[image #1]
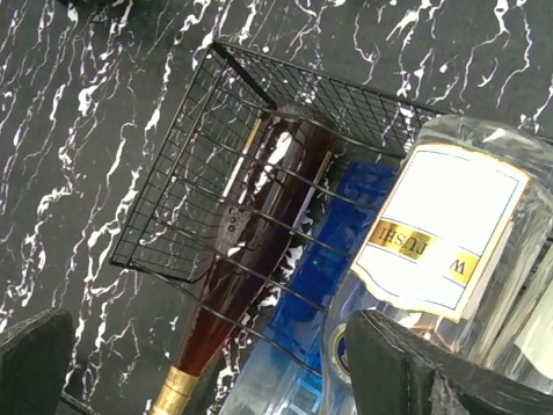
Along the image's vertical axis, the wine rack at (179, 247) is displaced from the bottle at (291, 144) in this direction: down.
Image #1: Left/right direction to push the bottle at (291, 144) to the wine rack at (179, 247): left.
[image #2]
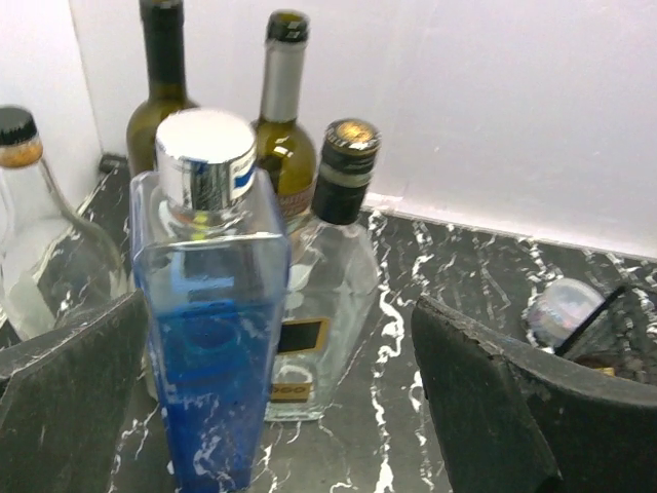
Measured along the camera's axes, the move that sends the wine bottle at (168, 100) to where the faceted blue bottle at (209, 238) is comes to 6.0 cm to the right, 11.1 cm down and 17.5 cm back.
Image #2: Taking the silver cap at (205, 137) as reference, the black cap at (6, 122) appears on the left side in the photo.
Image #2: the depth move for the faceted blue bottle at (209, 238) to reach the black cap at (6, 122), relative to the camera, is farther
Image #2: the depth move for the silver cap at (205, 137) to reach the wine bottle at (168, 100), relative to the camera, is farther
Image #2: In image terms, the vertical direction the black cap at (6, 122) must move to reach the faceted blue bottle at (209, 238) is down.
